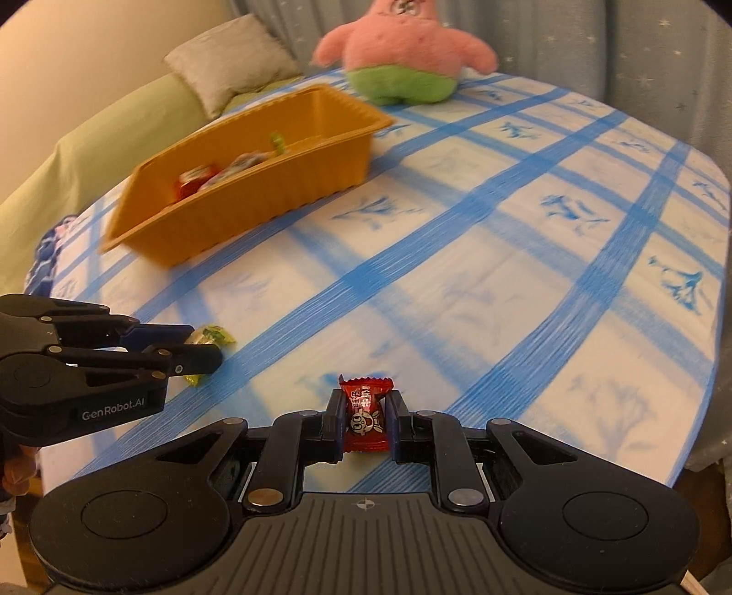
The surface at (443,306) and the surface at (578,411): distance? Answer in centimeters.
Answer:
The actual distance between the surface at (443,306) and the surface at (578,411) is close to 10.2cm.
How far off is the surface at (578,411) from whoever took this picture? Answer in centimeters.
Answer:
The depth of the surface at (578,411) is 14.9cm.
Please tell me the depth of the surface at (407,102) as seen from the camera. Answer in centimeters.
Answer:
Relative to the camera, the surface at (407,102) sits at a depth of 41.7cm.
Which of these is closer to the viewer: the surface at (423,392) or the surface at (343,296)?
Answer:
Between the surface at (423,392) and the surface at (343,296), the lens is nearest to the surface at (423,392).
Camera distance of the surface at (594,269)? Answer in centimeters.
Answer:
Relative to the camera, the surface at (594,269) sits at a depth of 19.9cm.
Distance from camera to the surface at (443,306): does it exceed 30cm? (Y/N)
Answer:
N
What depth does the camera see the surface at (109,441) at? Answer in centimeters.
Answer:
Along the camera's viewing axis, the surface at (109,441) is 18.4cm out.
